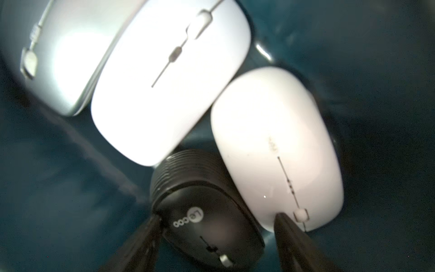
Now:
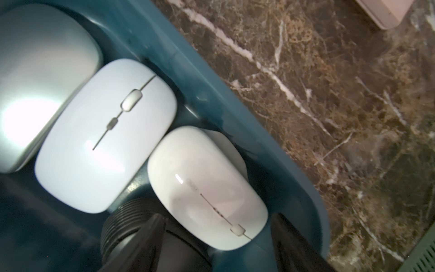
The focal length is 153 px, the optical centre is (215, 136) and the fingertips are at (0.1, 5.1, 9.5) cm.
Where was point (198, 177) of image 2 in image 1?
[281, 133]
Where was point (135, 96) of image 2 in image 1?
[204, 20]
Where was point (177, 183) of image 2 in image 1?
[252, 138]
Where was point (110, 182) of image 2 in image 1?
[168, 129]
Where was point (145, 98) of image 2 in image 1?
[215, 24]
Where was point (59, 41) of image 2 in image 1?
out of view
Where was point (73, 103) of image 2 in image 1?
[130, 28]
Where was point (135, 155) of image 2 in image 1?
[199, 98]
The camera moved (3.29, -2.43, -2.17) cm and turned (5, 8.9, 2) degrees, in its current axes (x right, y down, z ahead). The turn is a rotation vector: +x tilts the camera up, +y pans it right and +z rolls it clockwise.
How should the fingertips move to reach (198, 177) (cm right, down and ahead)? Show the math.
Same point in image 1: (281, 133)
Lens distortion: small
Corrected for the turn = (281, 133) rotated by (-5, -8.9, -2) degrees = (255, 144)
Parallax in x = 255 − 198 = 57 px
Pixels from centre = 255 − 215 = 40 px
Depth = (focal length × move right − pixels from centre × move ahead) / parallax = (153 × 3.29 − 40 × (-2.17)) / 57 = (503.37 − (-86.8)) / 57 = 590.17 / 57 = 10.4 cm
Right of the camera ≈ -1.2 cm
Down from the camera ≈ 2.6 cm
Offset = (right, down, depth) − fingertips = (-1.2, 2.6, 10.4) − (0.1, 5.1, 9.5) = (-1.3, -2.5, 0.9) cm
Between the fingers? no
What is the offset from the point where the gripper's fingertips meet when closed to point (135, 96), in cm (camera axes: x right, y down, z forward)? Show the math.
Same point in image 1: (204, 20)
Lens distortion: small
Corrected for the turn = (204, 20) rotated by (-5, -8.9, -2) degrees = (177, 38)
Parallax in y = 38 − 96 = -58 px
Pixels from centre = 38 − 136 = -98 px
Depth = (focal length × move down − pixels from centre × move ahead) / parallax = (153 × (-2.43) − (-98) × (-2.17)) / (-58) = (-371.79 − 212.66) / (-58) = -584.45 / (-58) = 10.1 cm
Right of the camera = (x − centre x) × depth / focal length = (135 − 215) × 10.1 / 153 = -5.3 cm
Down from the camera = (y − centre y) × depth / focal length = (96 − 136) × 10.1 / 153 = -2.6 cm
Offset = (right, down, depth) − fingertips = (-5.3, -2.6, 10.1) − (0.1, 5.1, 9.5) = (-5.4, -7.7, 0.6) cm
Between the fingers? no
